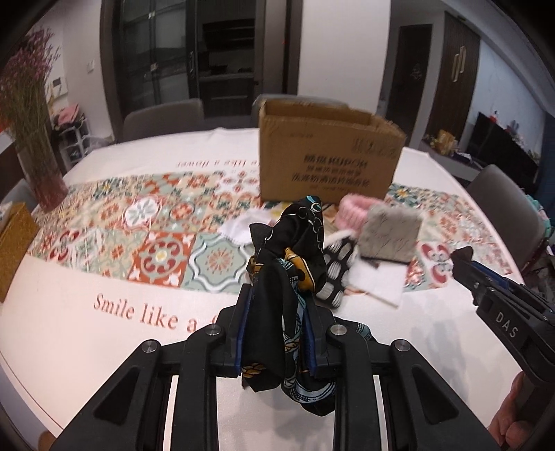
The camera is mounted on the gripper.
Input: Estimate how far point <308, 186> lies from point <267, 153> in the physical scene. A rough figure will do.
Output: 9 cm.
Input: I'm wondering how far point <252, 370> is from point <282, 135>. A rough figure will do.
Output: 28 cm.
Input: Please report the distance between the lens and point <427, 115>. A rough figure will do.
Output: 181 cm.
Input: Need depth of point <252, 370> from the camera. A rough figure will do.
Output: 8 cm.
Input: depth of point <308, 186>
A rough figure will do.
Output: 34 cm.
